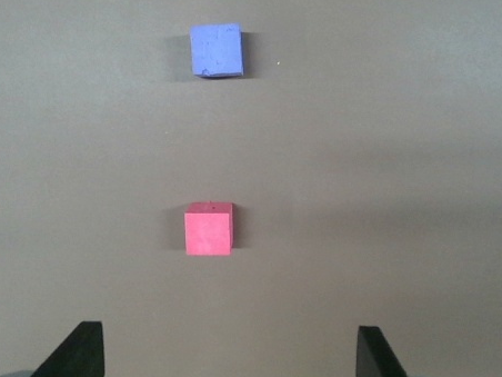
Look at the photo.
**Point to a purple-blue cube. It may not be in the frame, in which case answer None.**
x=217, y=50

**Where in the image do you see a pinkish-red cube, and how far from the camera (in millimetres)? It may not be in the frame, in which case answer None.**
x=208, y=228, 576 mm

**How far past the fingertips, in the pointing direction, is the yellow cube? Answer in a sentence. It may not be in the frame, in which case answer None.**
None

